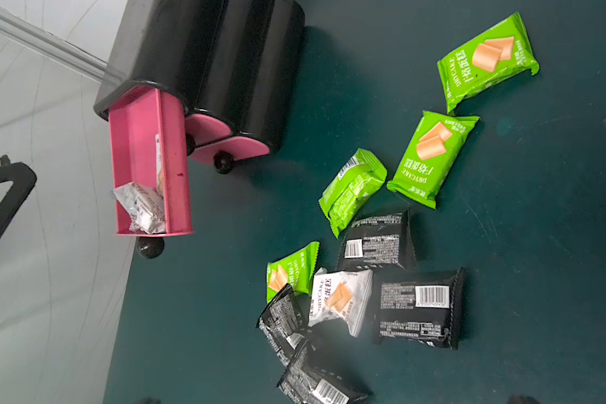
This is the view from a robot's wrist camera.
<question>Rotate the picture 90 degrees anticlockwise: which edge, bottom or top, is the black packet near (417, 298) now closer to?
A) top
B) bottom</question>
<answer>A</answer>
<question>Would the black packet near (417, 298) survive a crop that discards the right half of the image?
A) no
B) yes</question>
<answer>A</answer>
